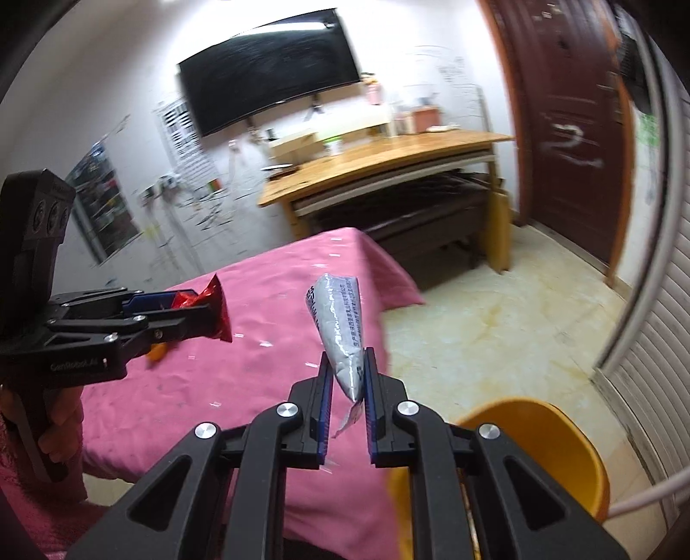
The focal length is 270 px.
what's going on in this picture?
a gripper is holding a crumpled wrapper in a room with a pink-covered surface, a yellow bin, a wooden table and a wall-mounted screen, while another gripper is held at the left.
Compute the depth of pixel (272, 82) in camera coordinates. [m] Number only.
1.051
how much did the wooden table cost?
can't tell from the photo
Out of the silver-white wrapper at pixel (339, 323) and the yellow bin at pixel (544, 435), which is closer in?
silver-white wrapper
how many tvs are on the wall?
just one
